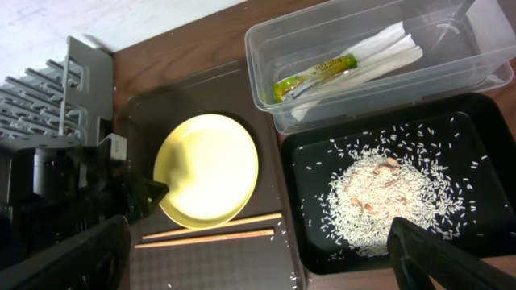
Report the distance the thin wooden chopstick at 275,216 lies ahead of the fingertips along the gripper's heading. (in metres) 0.234 m
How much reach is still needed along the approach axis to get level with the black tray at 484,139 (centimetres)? 23.8 cm
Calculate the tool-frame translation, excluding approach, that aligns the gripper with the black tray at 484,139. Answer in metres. Right: 0.296 m and down: 0.064 m
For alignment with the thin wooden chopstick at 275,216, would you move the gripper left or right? Right
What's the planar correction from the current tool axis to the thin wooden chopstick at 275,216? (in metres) Right: 0.028 m and down: 0.186 m
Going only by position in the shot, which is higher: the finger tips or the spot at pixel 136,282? The finger tips
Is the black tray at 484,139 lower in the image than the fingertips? No
